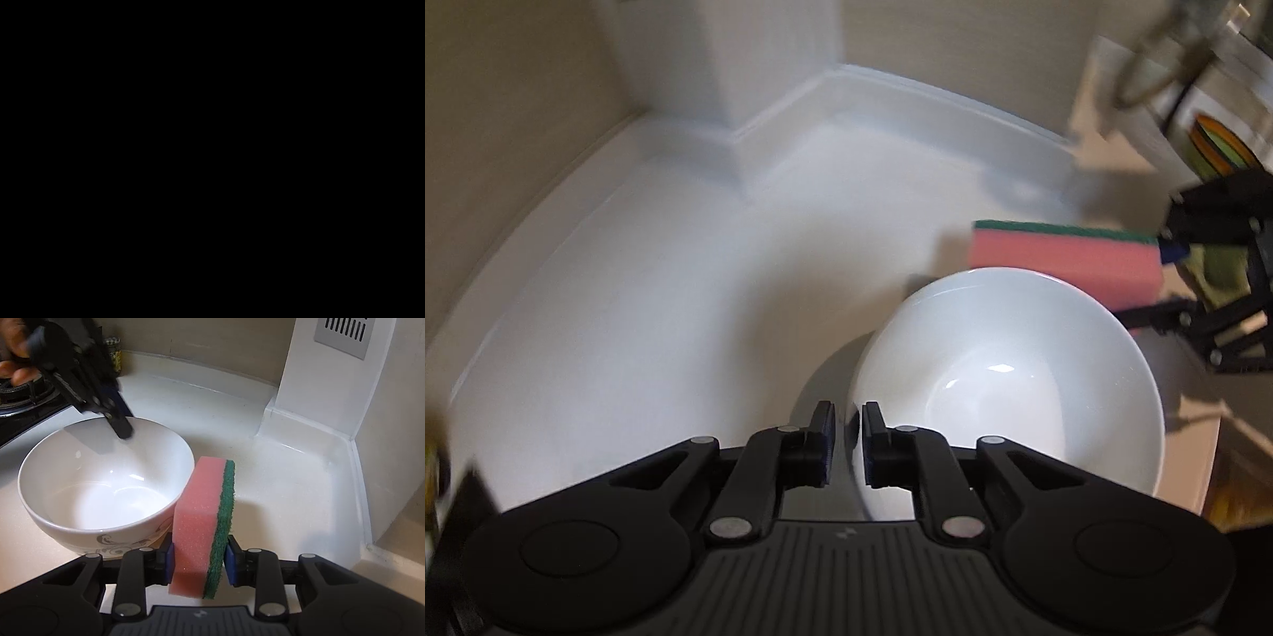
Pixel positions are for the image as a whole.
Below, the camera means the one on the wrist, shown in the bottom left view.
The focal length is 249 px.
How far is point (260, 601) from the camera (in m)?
0.064
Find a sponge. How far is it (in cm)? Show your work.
Position in the image: (205, 523)
Opposite edges: (173, 523), (229, 531)
Apparent size = √((229 - 173)² + (531 - 523)²) = 57 px
True size ≈ 2.8 cm
Distance = focal length · true size / apparent size = 249 · 2.8 / 57 = 12.2 cm
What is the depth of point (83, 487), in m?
0.250
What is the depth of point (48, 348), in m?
0.138
